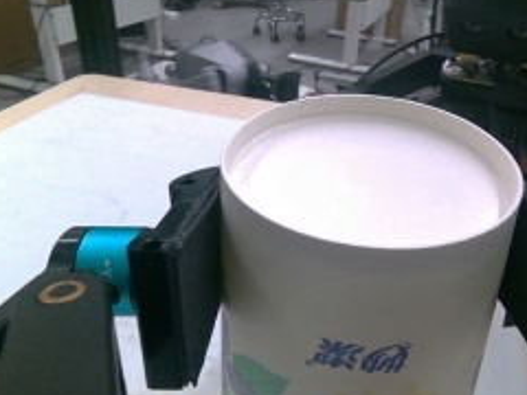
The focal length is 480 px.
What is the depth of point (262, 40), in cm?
316.8
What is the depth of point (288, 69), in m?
2.69
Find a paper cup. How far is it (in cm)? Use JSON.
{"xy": [369, 189], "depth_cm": 9.0}
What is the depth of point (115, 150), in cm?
47.0
